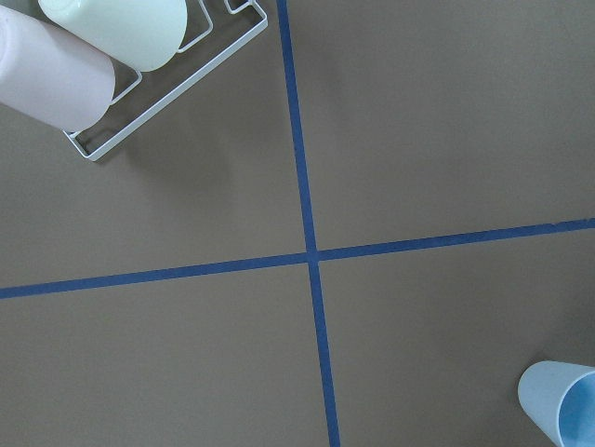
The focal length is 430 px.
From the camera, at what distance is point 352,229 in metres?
0.42

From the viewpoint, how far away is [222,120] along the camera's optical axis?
0.43 meters

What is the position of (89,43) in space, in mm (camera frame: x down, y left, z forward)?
(-132, 151, 312)

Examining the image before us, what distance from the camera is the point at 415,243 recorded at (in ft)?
1.38

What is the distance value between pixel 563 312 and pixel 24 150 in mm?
554

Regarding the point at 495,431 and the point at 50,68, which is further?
the point at 495,431

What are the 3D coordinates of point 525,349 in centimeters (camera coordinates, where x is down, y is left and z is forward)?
(11.8, -21.7, 40.9)

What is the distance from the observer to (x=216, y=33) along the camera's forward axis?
1.431ft

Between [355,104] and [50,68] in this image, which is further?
[355,104]

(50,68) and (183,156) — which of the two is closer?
(50,68)

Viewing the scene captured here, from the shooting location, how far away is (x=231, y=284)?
1.379ft

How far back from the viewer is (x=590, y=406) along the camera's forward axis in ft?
1.21

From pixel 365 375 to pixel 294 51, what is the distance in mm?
327

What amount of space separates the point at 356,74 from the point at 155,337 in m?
0.33

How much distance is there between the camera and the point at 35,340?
42.1 centimetres

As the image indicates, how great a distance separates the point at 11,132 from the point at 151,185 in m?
0.15

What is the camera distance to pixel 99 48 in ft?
1.05

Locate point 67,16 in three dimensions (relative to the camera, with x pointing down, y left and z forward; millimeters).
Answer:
(-137, 151, 282)

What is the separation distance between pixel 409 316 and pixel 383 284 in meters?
0.04

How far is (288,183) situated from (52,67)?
217 millimetres

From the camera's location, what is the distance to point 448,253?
1.371ft
